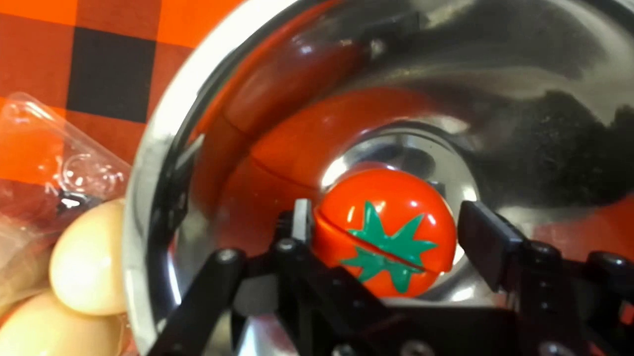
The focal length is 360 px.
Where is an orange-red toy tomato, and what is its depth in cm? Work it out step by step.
Position in the image: (384, 221)
Edges: (328, 193), (449, 269)
Size in the image = √((449 - 328)² + (269 - 193)²) = 143 px
True size ≈ 5.4 cm
Distance = focal length × true size / size in the image = 360 × 5.4 / 143 = 13.6 cm
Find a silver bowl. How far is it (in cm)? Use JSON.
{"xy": [518, 65], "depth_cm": 13.3}
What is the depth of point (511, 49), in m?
0.127
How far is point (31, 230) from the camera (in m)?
0.170
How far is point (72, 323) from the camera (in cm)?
14.5
